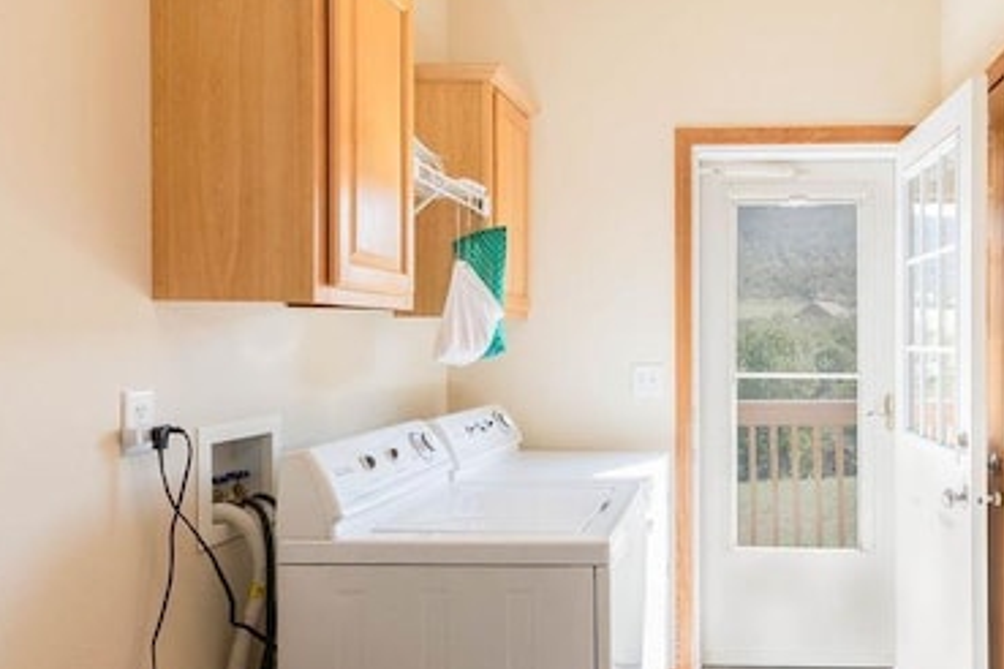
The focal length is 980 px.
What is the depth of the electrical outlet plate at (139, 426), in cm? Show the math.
Edges: (138, 389), (136, 454)
True size ≈ 10.8 cm
Size in pixels = √((138 − 136)² + (454 − 389)²) = 65 px
Distance = focal length × true size ÷ size in pixels = 980 × 10.8 ÷ 65 = 162.8 cm
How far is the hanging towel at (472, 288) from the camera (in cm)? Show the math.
Edges: (474, 230), (470, 364)
True size ≈ 34.9 cm
Size in pixels = √((474 − 470)² + (364 − 230)²) = 134 px
Distance = focal length × true size ÷ size in pixels = 980 × 34.9 ÷ 134 = 255.2 cm
